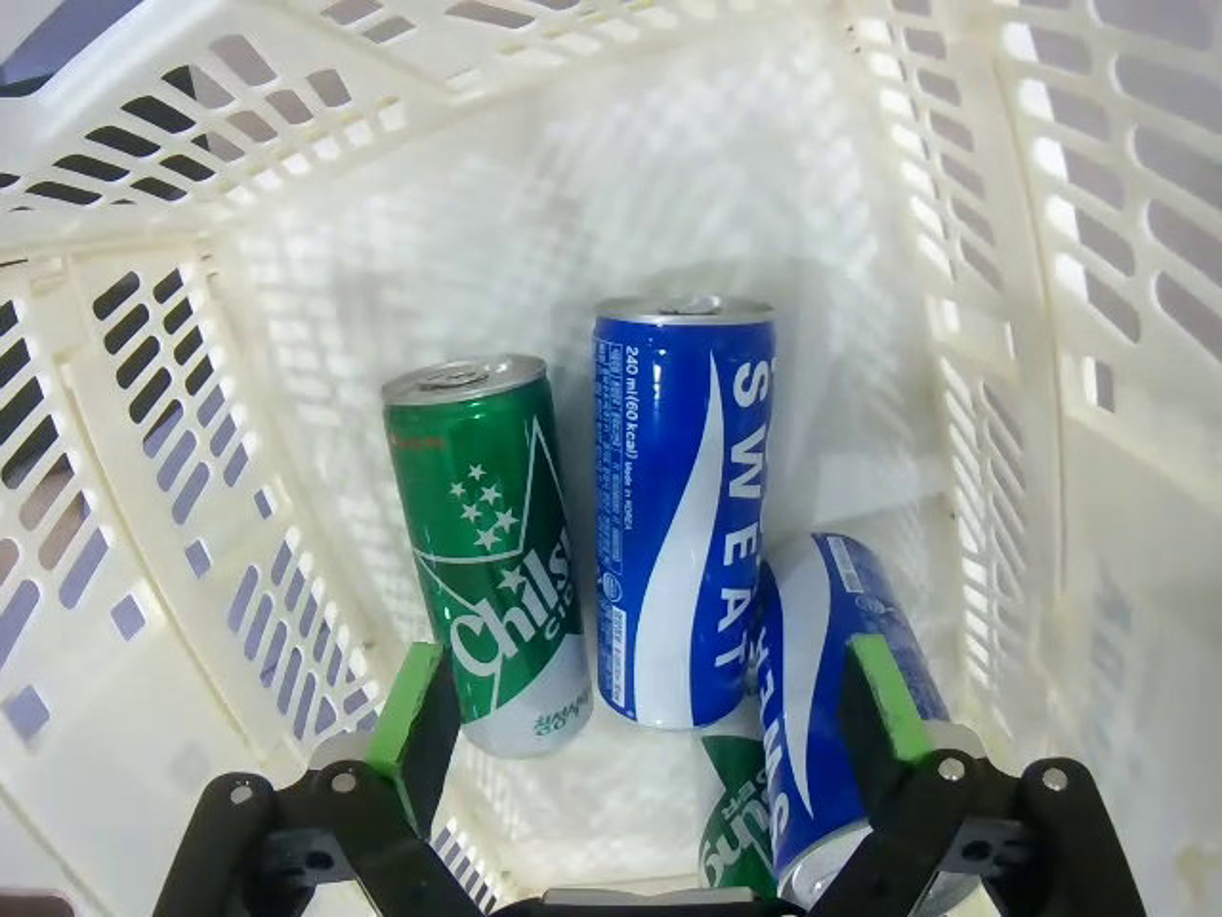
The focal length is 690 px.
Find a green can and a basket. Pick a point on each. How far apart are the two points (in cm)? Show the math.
Green can: at (468, 421), depth ~ 18.4 cm
Basket: at (273, 205), depth ~ 21.0 cm
Difference in the image plane ~ 11.1 cm
Depth difference = 21.0 - 18.4 = 2.6 cm
Distance = sqrt(difference in the image plane**2 + depth difference**2) = sqrt(11.1**2 + 2.6**2) = 11.4 cm
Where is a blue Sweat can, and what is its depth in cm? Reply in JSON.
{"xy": [825, 593], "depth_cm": 20.2}
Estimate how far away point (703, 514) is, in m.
0.185
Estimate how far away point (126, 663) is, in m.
0.147
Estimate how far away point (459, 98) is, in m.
0.185
